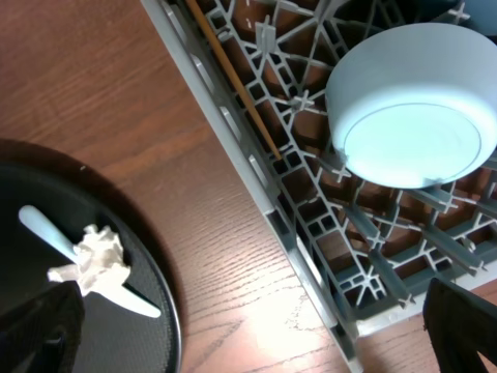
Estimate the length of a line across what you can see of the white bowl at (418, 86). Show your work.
Physical size ≈ 10.7 cm
Opposite edges: (410, 25), (431, 185)
Size in pixels = √((431 − 410)² + (185 − 25)²) = 161 px
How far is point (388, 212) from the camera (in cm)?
30.0
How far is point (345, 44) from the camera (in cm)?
27.7
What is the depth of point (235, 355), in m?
0.363
